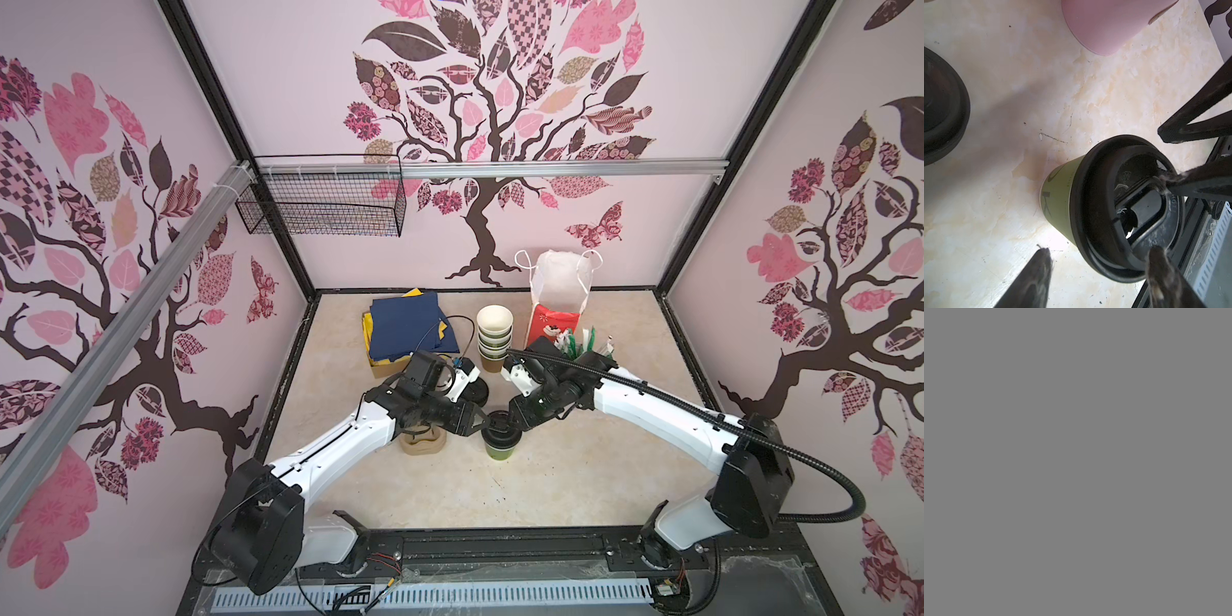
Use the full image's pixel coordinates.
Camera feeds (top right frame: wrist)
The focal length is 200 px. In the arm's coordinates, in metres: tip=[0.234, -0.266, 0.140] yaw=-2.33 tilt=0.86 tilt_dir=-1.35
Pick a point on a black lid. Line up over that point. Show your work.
Black lid: at (1128, 204)
Going straight down, the gripper lands at: (1072, 249)
Offset right in the picture ≈ 0.027 m
Offset up in the picture ≈ 0.023 m
Picture right, in the arm's axes = (cos(yaw), sin(yaw)) = (cos(-2.33), sin(-2.33)) = (-0.688, -0.725)
Picture up, in the arm's axes = (-sin(yaw), cos(yaw)) = (0.725, -0.688)
Move = offset right × picture right + offset up × picture up = 0.027 × (-0.688, -0.725) + 0.023 × (0.725, -0.688) = (-0.002, -0.035) m
New position = tip + move = (0.234, -0.266) + (-0.002, -0.035) = (0.232, -0.301) m
Distance to move = √((-0.002)² + (-0.035)²) = 0.035 m
Already lined up (within 0.02 m)? 0.035 ≥ 0.02, so no
